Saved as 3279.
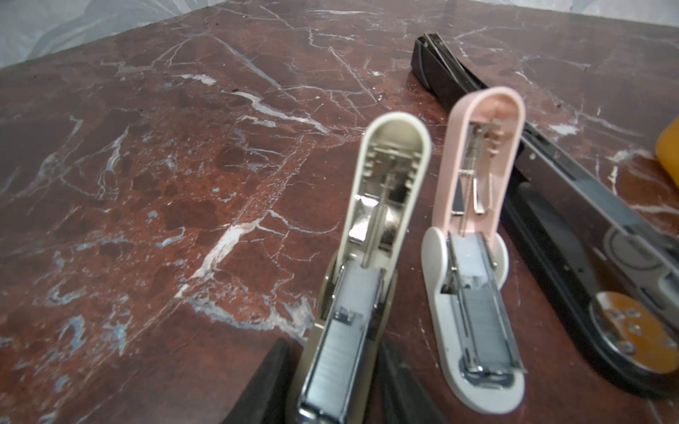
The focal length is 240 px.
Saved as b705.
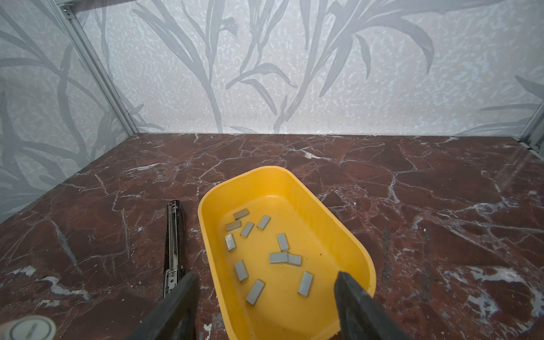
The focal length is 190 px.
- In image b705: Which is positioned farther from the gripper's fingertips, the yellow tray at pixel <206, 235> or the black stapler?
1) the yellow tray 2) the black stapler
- 2
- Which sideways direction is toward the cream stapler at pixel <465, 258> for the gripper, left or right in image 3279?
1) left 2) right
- 2
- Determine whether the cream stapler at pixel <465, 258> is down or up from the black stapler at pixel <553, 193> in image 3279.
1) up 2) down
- 2
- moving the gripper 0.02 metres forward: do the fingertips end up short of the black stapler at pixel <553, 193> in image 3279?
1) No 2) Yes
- 2
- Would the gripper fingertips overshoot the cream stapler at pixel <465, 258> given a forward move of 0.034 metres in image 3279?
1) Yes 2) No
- 1
